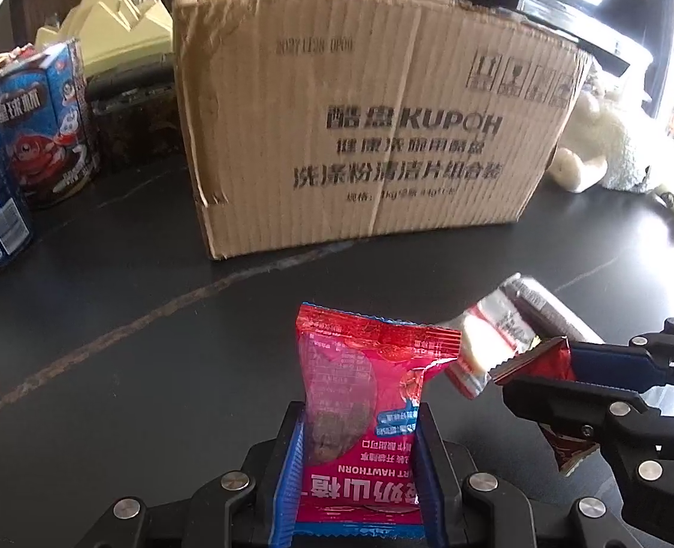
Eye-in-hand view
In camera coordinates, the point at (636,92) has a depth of 12.7 in.
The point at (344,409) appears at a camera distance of 4.1 in.
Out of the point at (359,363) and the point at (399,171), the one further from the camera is the point at (399,171).
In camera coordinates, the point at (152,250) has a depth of 8.8 in.
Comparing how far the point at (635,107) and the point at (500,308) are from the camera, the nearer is the point at (500,308).
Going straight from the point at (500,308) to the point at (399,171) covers 3.8 in.
